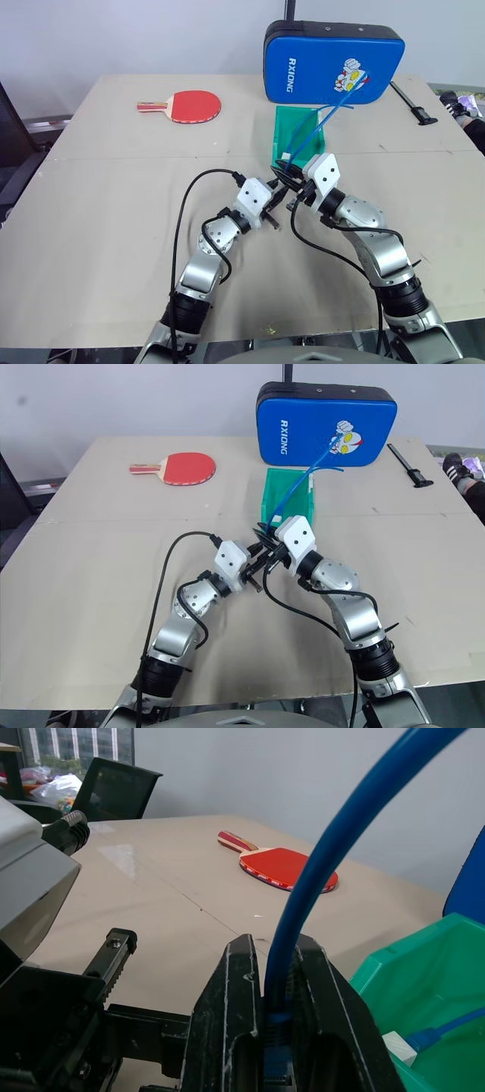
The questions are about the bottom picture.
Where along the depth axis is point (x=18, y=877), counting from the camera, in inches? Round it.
around 3 in
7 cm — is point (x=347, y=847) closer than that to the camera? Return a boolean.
true
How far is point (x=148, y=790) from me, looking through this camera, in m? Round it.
around 0.87 m
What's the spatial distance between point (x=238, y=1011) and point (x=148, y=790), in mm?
around 928 mm
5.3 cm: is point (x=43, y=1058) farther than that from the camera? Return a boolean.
true
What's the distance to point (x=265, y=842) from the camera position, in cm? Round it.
around 63 cm
